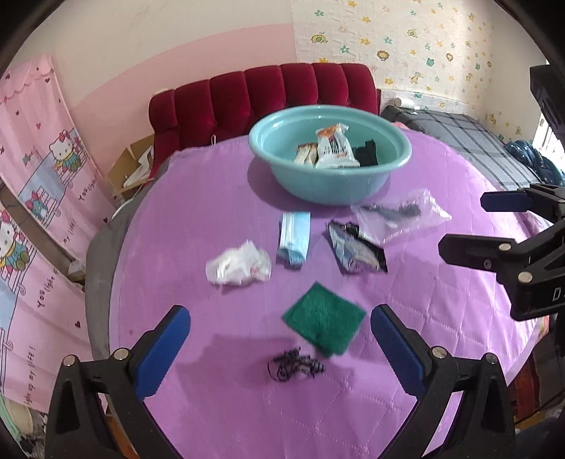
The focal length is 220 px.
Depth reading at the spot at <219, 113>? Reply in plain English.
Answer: The spot at <219, 113> sits 903 millimeters from the camera.
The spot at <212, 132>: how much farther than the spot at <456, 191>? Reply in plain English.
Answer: From the viewpoint, the spot at <212, 132> is farther than the spot at <456, 191> by approximately 618 millimeters.
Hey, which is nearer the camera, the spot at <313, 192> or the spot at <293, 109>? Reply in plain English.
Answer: Of the two, the spot at <313, 192> and the spot at <293, 109>, the one nearest the camera is the spot at <313, 192>.
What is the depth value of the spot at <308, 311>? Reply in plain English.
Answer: Measured from the camera, the spot at <308, 311> is 228 millimeters away.
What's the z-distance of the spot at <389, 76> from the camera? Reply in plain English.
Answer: The spot at <389, 76> appears at a camera distance of 960 millimeters.
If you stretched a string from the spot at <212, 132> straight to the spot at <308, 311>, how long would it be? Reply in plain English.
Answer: From the spot at <212, 132> to the spot at <308, 311> it is 1017 millimeters.
